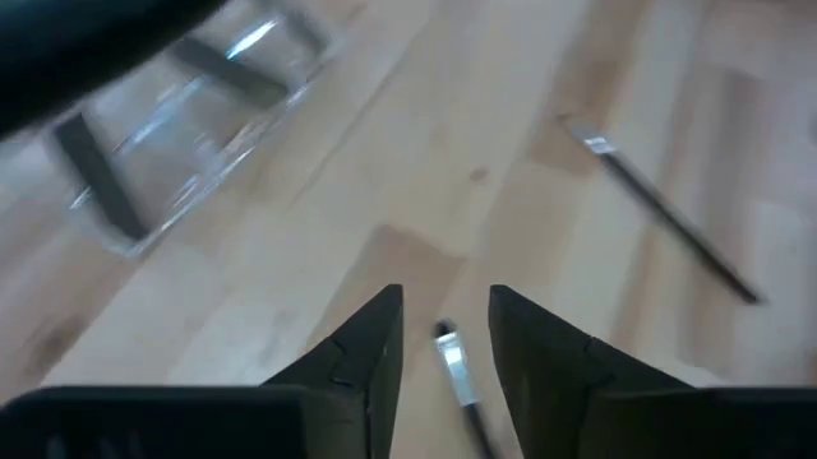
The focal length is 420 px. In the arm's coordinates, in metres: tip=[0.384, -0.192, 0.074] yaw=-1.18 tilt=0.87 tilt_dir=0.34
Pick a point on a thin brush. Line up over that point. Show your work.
Thin brush: at (456, 375)
Where the gripper would land: (423, 371)
Offset right in the image: about 0.014 m
Offset up in the image: about -0.002 m
Image right, in the arm's axes = (cos(yaw), sin(yaw)) = (cos(-1.18), sin(-1.18)) = (0.381, -0.925)
Image up, in the arm's axes = (-sin(yaw), cos(yaw)) = (0.925, 0.381)
Move = offset right * image right + offset up * image up = 0.014 * (0.381, -0.925) + (-0.002) * (0.925, 0.381) = (0.003, -0.014) m
Goal = tip + move = (0.384, -0.192) + (0.003, -0.014) = (0.387, -0.206) m
Distance to move = sqrt(0.003^2 + (-0.014)^2) = 0.014 m
Already lined up (within 0.02 m)? 0.014 < 0.02, so yes
